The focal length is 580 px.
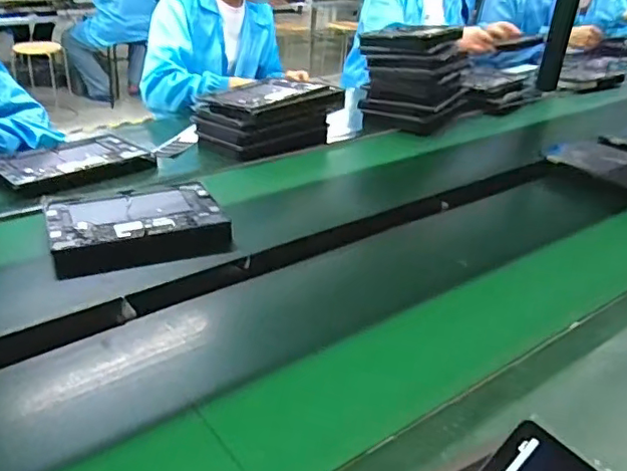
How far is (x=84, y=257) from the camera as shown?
75.8cm

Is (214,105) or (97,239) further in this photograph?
(214,105)

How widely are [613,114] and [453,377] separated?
2286 millimetres

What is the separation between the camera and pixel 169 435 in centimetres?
53.5

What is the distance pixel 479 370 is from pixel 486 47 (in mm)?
1415

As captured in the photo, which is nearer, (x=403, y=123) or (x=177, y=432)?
(x=177, y=432)

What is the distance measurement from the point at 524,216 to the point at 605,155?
1.484 feet

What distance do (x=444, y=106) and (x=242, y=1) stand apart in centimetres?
72.5

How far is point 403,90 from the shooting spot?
1.367 m

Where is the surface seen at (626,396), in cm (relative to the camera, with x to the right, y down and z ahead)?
(31.8, 16.4, 61.5)

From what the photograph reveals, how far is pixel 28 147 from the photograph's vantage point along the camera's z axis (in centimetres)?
110.4

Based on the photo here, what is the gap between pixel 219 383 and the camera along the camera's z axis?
0.593 m

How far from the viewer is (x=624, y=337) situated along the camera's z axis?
688 mm

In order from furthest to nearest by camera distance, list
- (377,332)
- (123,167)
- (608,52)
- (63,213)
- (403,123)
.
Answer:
(608,52), (403,123), (123,167), (63,213), (377,332)

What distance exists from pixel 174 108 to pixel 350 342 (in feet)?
3.283

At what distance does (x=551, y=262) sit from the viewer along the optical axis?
2.820ft

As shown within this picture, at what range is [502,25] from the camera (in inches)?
78.48

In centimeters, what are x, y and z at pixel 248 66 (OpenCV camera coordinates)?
(-20.1, -51.6, 175.5)

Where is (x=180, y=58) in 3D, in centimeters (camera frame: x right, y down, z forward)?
(-35.1, -46.3, 149.0)

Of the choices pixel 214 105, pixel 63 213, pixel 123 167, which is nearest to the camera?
pixel 63 213

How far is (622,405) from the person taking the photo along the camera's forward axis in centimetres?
60.6

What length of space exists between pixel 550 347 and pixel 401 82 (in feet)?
2.753

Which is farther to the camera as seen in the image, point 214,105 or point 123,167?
point 214,105
